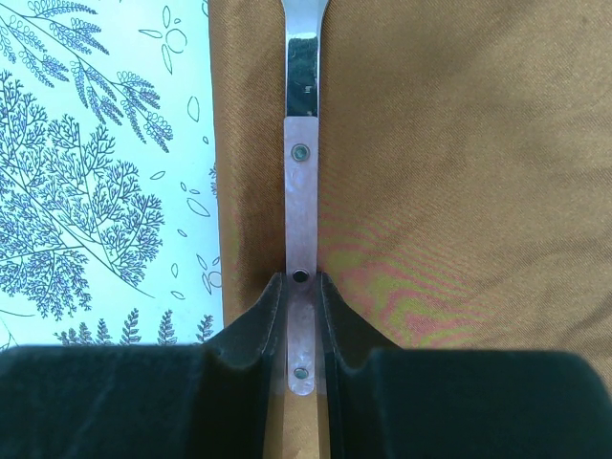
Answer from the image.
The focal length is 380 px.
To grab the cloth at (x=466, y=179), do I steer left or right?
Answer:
Right.
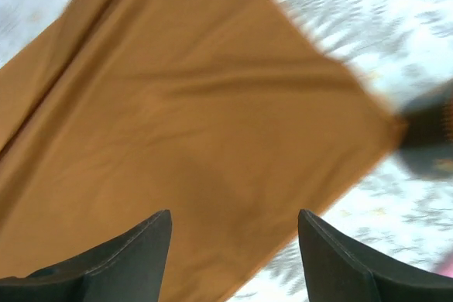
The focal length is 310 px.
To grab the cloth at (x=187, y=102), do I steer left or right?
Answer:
Left.
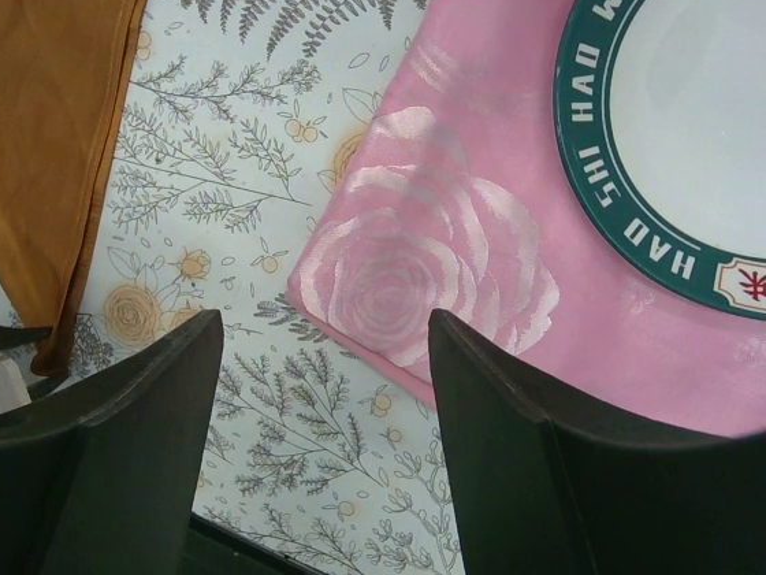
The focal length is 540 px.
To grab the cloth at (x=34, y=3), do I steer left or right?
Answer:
Left.
